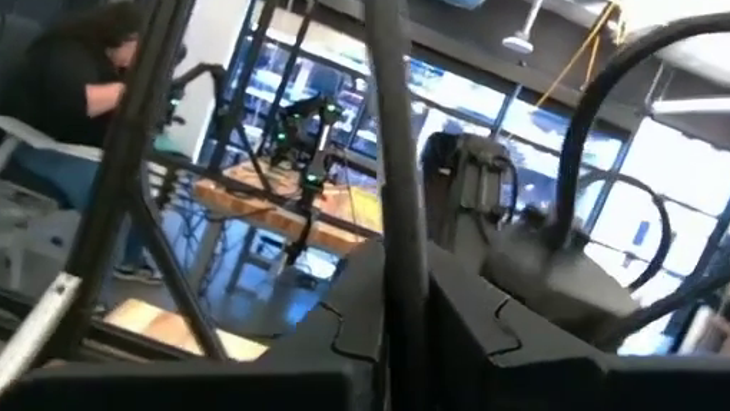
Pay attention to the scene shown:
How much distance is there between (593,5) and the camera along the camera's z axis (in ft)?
11.796

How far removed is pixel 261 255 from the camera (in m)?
2.898

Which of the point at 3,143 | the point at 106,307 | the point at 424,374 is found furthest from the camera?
the point at 3,143

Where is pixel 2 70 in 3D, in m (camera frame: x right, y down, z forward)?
(-1.796, -0.666, 2.251)

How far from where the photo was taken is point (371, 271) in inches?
3.47

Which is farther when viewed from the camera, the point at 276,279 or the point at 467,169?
the point at 276,279

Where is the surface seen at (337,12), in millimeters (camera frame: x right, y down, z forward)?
(-189, -1312, 3107)

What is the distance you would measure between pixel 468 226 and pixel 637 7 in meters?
3.939

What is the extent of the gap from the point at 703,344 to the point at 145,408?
434.1 centimetres

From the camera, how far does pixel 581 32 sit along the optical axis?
370.2 centimetres

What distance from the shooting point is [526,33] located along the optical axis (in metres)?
3.666

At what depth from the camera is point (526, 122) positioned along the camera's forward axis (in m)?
3.738

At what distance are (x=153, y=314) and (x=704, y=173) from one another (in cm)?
459.4

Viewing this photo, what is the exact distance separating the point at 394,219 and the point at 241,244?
113.78 inches

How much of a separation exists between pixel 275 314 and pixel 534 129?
8.290ft

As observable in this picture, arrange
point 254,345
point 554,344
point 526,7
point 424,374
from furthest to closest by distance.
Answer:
point 526,7
point 254,345
point 424,374
point 554,344

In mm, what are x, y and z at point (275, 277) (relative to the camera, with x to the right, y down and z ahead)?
(-558, 443, 2928)

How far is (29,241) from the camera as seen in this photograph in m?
2.280

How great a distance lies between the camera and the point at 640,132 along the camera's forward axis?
3916mm

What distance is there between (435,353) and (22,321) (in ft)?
2.132

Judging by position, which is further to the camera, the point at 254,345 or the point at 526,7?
the point at 526,7

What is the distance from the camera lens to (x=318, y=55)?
3.072 m

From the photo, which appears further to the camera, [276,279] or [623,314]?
[276,279]
